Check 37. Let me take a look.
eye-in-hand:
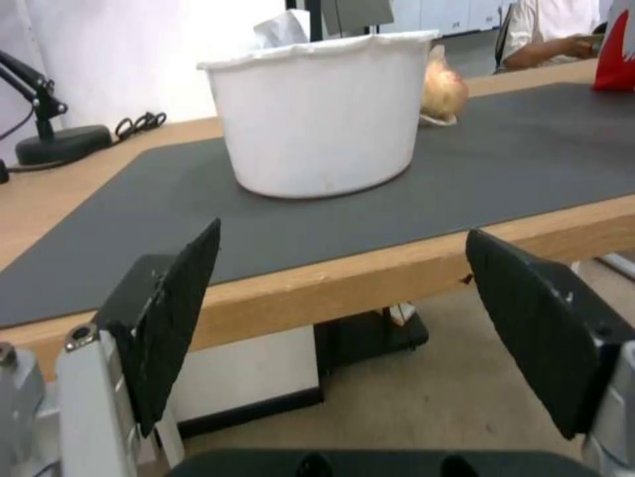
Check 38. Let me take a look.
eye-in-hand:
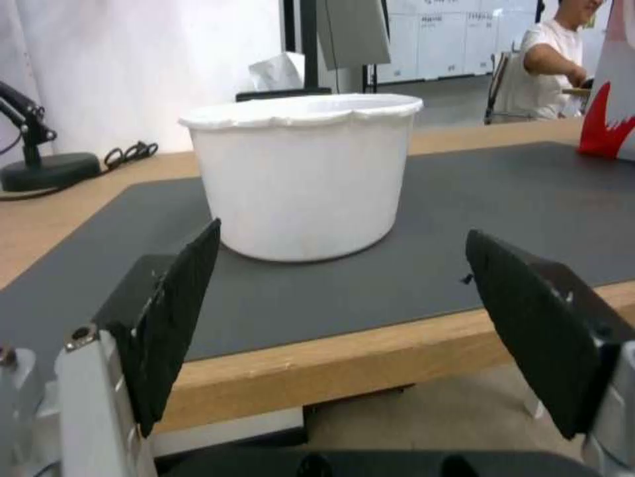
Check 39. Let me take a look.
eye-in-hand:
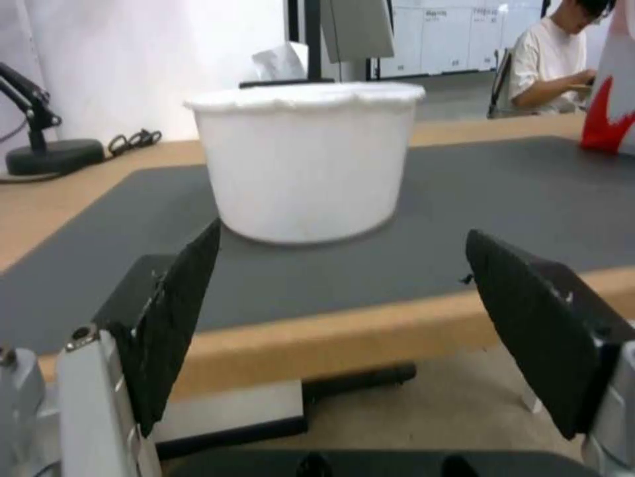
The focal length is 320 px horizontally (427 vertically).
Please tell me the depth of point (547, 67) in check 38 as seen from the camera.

180.2 cm.

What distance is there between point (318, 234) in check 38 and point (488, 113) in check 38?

It's about 238.7 cm.

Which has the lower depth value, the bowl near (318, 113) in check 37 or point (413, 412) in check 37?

the bowl near (318, 113) in check 37

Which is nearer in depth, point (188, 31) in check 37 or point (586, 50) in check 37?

Point (188, 31) in check 37 is nearer the lens.

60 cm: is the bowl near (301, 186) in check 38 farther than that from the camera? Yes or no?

No

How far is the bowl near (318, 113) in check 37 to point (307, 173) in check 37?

They're about 3.8 cm apart.

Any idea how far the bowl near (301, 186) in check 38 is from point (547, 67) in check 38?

Around 216.3 cm.

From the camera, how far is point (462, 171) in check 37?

29.7 cm or so.

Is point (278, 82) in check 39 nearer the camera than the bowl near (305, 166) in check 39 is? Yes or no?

No

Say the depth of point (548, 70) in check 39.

I'd estimate 187.0 cm.

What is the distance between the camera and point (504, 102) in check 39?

Looks like 205.2 cm.

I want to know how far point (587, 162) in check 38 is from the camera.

Estimated at 49.4 cm.

